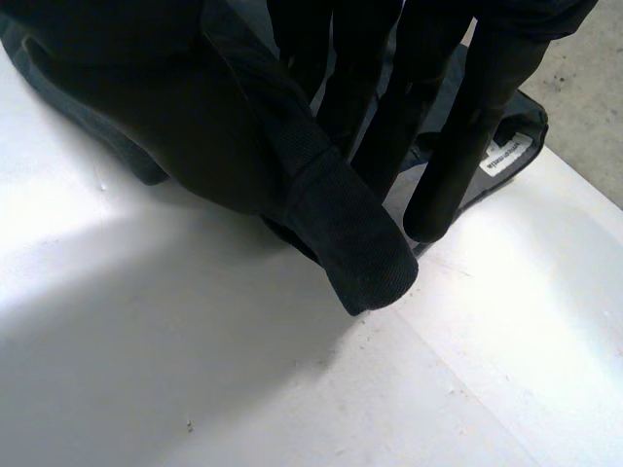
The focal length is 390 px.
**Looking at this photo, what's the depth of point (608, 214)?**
494 millimetres from the camera.

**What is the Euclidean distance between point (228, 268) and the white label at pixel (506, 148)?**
~300 millimetres

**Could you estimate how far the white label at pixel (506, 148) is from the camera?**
I'd say 345 millimetres.

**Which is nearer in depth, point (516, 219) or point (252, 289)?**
That's point (252, 289).

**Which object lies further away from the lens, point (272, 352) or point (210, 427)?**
Point (272, 352).

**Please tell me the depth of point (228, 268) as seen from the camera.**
Estimated at 149 millimetres.

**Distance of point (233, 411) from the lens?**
116 millimetres, roughly.

